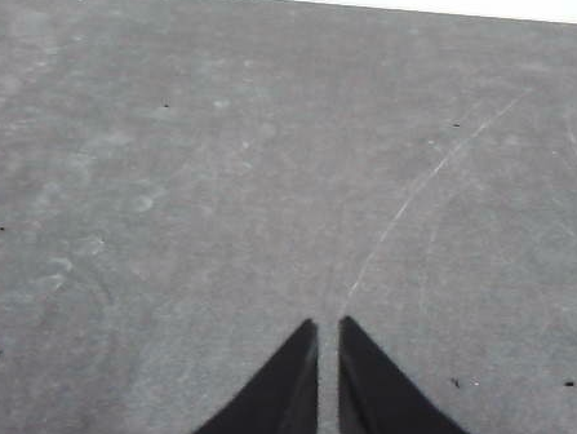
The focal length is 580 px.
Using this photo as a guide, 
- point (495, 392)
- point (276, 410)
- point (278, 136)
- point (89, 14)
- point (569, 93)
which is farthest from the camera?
point (89, 14)

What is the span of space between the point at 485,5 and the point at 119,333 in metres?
0.57

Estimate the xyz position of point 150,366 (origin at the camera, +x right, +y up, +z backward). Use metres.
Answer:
(-0.059, -0.064, -0.257)

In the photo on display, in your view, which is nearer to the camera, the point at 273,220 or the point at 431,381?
the point at 431,381

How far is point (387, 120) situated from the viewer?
0.45m

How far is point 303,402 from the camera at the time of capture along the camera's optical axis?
0.10m

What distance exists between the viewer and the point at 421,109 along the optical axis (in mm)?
468

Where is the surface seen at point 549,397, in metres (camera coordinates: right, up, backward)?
(0.115, -0.080, -0.255)

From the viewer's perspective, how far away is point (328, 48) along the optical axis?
1.828ft

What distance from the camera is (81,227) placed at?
12.82 inches

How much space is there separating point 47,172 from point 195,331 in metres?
0.16

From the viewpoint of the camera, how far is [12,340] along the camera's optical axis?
0.26 meters

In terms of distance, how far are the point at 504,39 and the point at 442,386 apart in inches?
18.76

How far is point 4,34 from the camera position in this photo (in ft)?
1.72

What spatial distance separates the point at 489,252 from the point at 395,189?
7.5cm

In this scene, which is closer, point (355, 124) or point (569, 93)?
point (355, 124)

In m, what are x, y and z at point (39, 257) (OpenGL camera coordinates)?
(-0.125, -0.020, -0.305)

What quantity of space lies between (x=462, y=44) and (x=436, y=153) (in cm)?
23.6

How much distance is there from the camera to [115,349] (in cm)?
26.3

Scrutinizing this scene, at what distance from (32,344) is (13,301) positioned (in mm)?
29

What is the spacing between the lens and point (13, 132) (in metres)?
0.40

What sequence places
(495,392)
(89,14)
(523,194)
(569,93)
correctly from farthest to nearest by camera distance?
(89,14)
(569,93)
(523,194)
(495,392)

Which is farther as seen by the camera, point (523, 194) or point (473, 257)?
point (523, 194)
